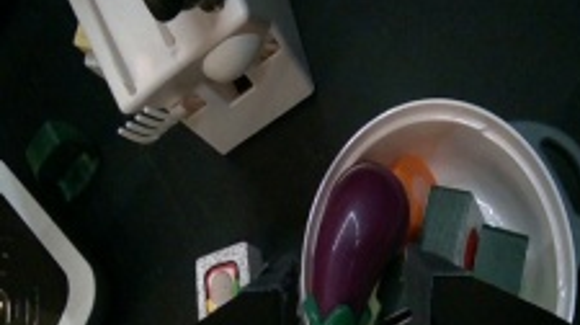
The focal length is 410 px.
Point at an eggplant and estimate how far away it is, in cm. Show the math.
Position in the image: (362, 228)
Edge pixels: (312, 261), (378, 283)
Size in the image = sqrt((378 - 312)^2 + (283 - 261)^2) = 70 px
Actual size ≈ 2.9 cm
Distance from the camera = focal length * actual size / size in the image = 410 * 2.9 / 70 = 17.0 cm
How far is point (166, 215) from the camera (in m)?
0.287
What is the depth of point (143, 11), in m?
0.169
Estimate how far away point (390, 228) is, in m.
0.176
